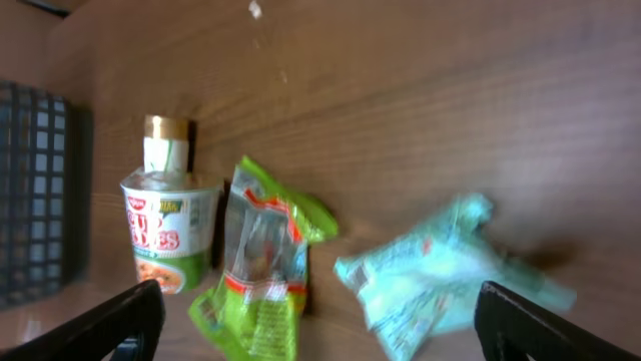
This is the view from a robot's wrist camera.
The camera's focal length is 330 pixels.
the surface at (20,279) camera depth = 0.501 m.
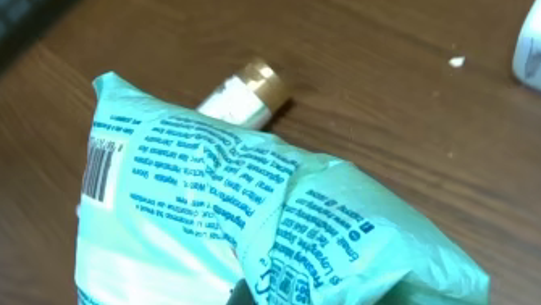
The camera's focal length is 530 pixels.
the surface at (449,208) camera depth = 0.388 m.
